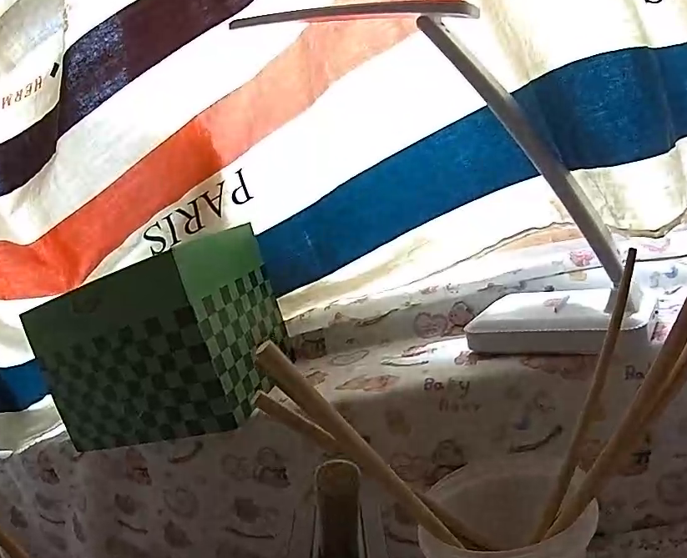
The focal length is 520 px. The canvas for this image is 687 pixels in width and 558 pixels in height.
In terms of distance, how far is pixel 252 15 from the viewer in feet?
1.409

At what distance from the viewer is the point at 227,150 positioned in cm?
47.9

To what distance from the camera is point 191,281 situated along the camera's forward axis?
13.04 inches

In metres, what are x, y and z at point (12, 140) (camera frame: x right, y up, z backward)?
(-0.346, 0.167, -0.453)

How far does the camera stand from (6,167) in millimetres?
452

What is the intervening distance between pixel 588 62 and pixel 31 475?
0.604m

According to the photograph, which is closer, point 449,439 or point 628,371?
point 628,371

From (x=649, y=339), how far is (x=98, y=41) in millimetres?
466

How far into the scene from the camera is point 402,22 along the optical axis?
369 millimetres

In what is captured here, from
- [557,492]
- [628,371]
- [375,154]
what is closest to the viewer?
[557,492]

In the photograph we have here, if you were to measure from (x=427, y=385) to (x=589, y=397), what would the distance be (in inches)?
4.85

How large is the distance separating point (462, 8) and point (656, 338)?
0.249 meters

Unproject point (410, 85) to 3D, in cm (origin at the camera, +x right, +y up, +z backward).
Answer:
(5.2, 15.6, -38.8)

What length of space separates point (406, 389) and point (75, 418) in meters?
0.273

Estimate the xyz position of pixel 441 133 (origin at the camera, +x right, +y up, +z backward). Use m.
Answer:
(0.077, 0.118, -0.395)

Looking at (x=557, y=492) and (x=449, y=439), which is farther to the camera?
(x=449, y=439)

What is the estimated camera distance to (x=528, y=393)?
12.02 inches

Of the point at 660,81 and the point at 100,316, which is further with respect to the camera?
the point at 100,316

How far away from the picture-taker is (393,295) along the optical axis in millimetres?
438

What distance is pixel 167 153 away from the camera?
1.466ft

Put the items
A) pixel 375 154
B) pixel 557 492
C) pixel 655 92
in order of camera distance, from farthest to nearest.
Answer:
pixel 375 154 → pixel 655 92 → pixel 557 492

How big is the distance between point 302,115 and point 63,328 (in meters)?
0.266

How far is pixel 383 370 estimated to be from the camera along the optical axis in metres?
0.371
